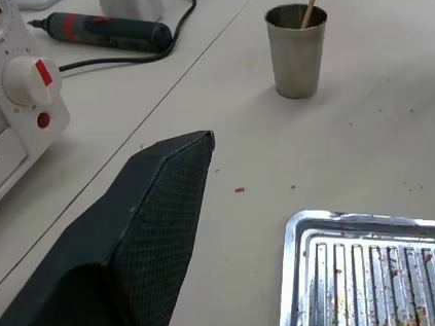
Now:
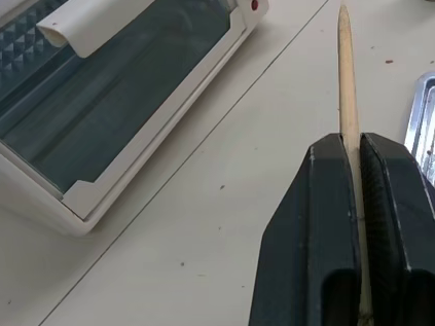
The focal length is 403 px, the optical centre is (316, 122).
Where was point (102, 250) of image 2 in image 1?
out of view
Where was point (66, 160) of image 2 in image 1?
out of view
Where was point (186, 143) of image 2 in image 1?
out of view
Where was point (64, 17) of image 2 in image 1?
out of view
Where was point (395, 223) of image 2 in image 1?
on the gripper
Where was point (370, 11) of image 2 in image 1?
[214, 121]
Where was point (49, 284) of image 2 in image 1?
out of view
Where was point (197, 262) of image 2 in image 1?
out of view
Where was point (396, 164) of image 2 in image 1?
on the gripper
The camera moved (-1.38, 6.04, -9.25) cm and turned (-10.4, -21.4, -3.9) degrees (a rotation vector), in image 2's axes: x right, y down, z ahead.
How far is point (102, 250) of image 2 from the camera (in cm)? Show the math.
In image 1: out of view, so can't triangulate
Depth ≈ 32.6 cm
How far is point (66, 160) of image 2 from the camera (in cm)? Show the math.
In image 1: out of view, so can't triangulate
Depth ≈ 29.1 cm
